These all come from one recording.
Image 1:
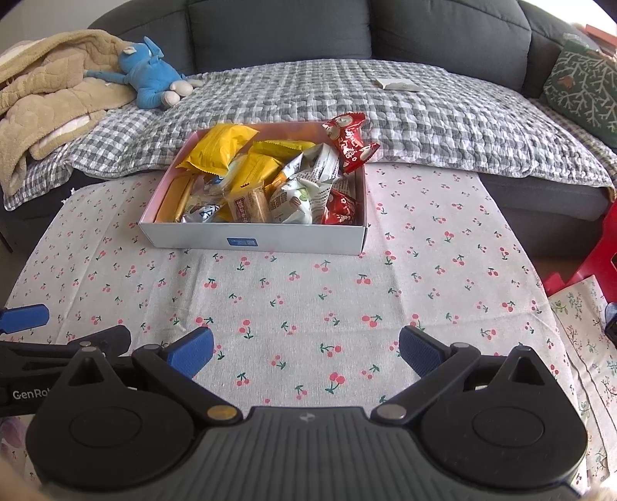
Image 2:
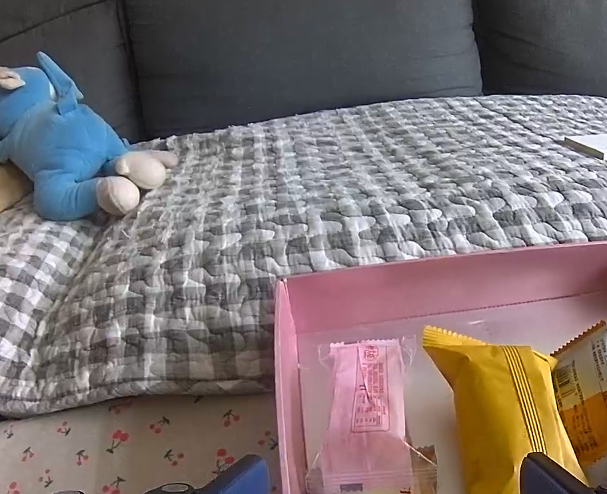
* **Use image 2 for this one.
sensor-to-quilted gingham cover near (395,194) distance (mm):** 401
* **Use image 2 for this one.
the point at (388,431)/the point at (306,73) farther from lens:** point at (306,73)
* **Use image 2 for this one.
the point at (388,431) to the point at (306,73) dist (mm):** 636
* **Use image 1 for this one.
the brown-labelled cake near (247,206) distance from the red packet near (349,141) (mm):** 136
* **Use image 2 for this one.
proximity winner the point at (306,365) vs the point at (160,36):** point at (306,365)
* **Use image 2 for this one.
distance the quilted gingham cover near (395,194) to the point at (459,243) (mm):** 83
